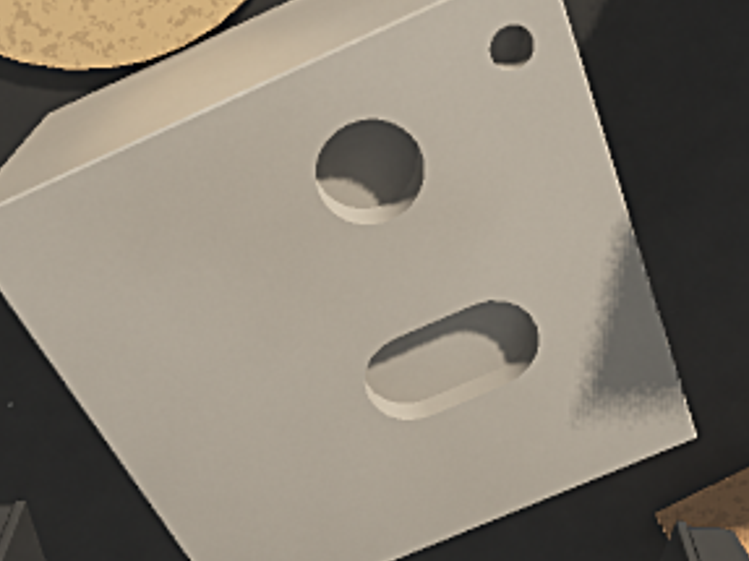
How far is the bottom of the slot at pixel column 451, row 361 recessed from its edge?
6 mm

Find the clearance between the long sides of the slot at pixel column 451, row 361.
19 mm

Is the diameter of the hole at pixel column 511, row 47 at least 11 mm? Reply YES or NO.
NO

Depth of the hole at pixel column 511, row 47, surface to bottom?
6 mm

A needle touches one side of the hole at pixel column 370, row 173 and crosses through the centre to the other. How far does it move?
18 mm

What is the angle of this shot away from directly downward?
26 degrees

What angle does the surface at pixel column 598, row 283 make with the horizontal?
0 degrees

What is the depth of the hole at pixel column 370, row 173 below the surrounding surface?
8 mm

